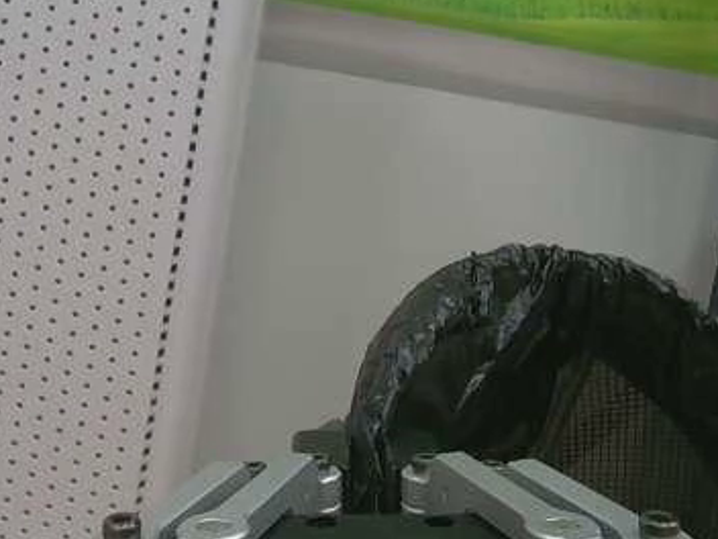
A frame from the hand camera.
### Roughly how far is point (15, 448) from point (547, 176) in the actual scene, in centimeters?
80.1

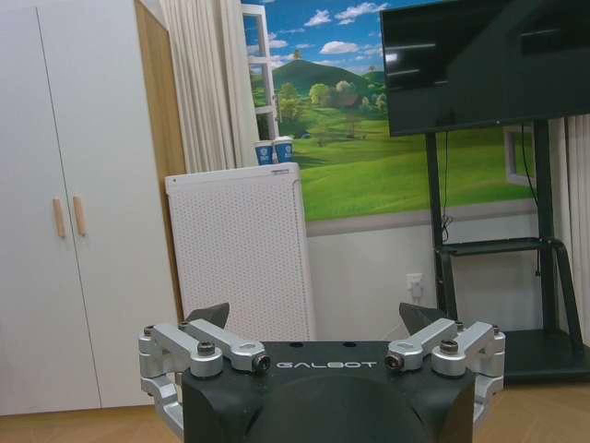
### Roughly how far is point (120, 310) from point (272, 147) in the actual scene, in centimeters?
97.6

